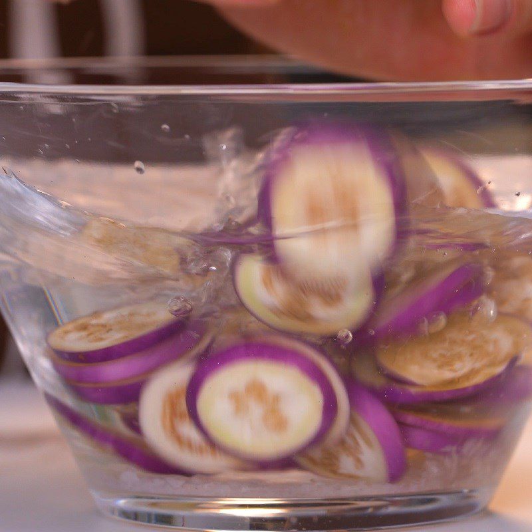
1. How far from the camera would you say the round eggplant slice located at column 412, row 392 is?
around 15.1 in
